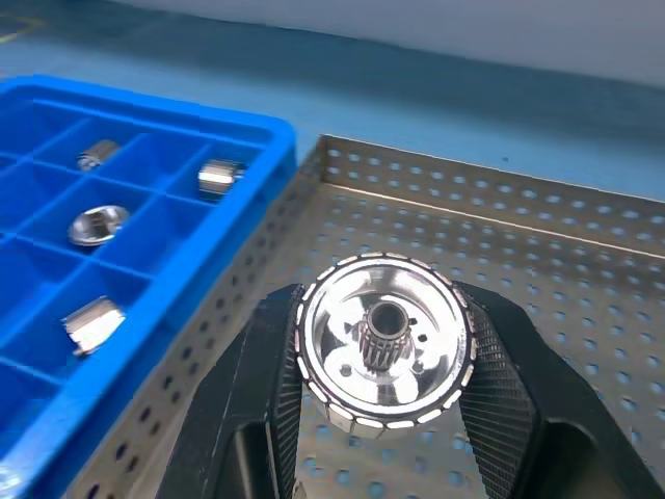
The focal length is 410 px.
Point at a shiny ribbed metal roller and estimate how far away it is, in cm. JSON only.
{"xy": [387, 343], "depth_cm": 7.8}
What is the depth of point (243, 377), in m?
0.067
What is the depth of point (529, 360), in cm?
6.7
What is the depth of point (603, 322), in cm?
25.0
